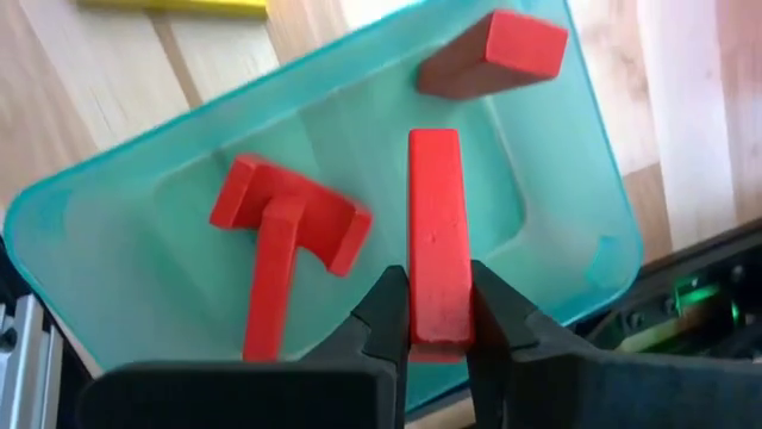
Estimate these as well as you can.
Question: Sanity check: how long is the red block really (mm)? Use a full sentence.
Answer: The real-world length of the red block comes to approximately 62 mm.

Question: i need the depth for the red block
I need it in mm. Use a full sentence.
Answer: Looking through the camera, the red block is about 97 mm away.

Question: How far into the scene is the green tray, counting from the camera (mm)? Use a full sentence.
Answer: The camera sees the green tray at a depth of 189 mm.

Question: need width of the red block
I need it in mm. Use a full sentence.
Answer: To grasp the red block, the gripper must open about 15 mm.

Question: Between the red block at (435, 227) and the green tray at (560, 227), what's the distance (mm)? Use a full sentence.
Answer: The 3D distance between the red block and the green tray comes to 117 mm.

